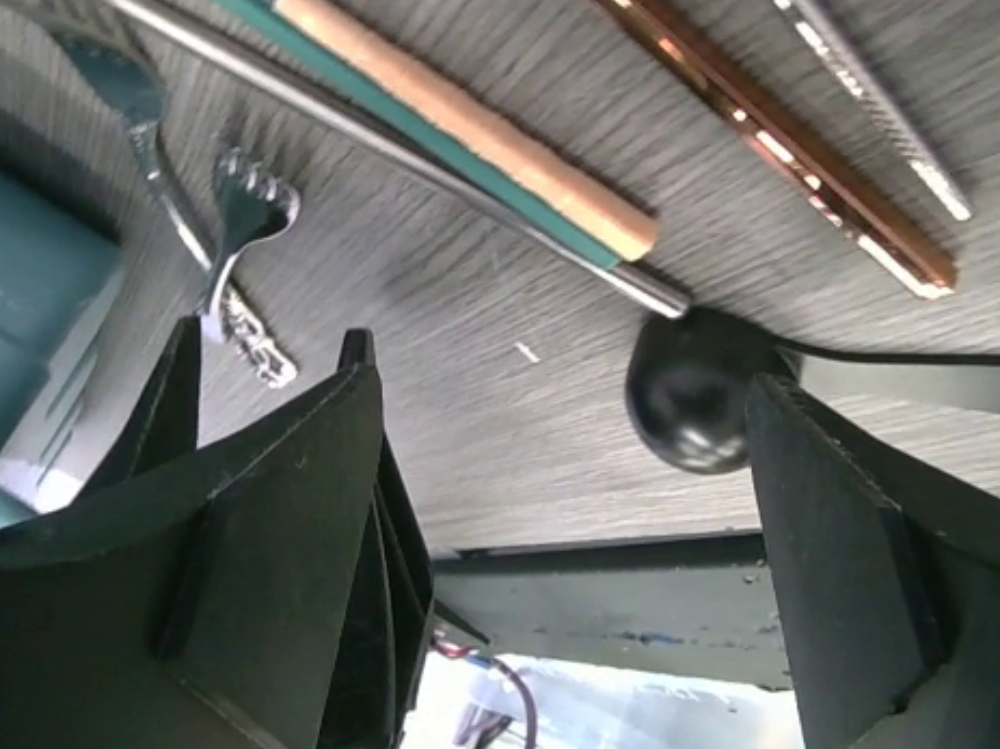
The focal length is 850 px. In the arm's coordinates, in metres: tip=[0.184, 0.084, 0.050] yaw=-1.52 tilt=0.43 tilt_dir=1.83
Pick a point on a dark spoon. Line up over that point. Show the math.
Dark spoon: at (694, 365)
Spot straight below the gripper: (624, 263)
Error right in the image: about 0.019 m
Error up in the image: about -0.019 m
Image right, in the arm's axes = (cos(yaw), sin(yaw)) = (cos(-1.52), sin(-1.52)) = (0.051, -0.999)
Image up, in the arm's axes = (-sin(yaw), cos(yaw)) = (0.999, 0.051)
Move = error right * image right + error up * image up = 0.019 * (0.051, -0.999) + (-0.019) * (0.999, 0.051) = (-0.018, -0.020) m
New position = tip + move = (0.184, 0.084) + (-0.018, -0.020) = (0.166, 0.064) m
Distance to move = sqrt((-0.018)^2 + (-0.020)^2) = 0.027 m
Lined up to begin with (within 0.02 m)? 0.027 >= 0.02, so no
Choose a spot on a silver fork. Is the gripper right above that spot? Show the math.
Silver fork: at (104, 48)
Spot straight below the gripper: (624, 263)
Error right in the image: about -0.127 m
Error up in the image: about 0.008 m
Image right, in the arm's axes = (cos(yaw), sin(yaw)) = (cos(-1.52), sin(-1.52)) = (0.051, -0.999)
Image up, in the arm's axes = (-sin(yaw), cos(yaw)) = (0.999, 0.051)
Move = error right * image right + error up * image up = -0.127 * (0.051, -0.999) + 0.008 * (0.999, 0.051) = (0.002, 0.127) m
New position = tip + move = (0.184, 0.084) + (0.002, 0.127) = (0.186, 0.211) m
Distance to move = sqrt(0.002^2 + 0.127^2) = 0.127 m
Lined up (within 0.02 m)? 0.127 >= 0.02, so no
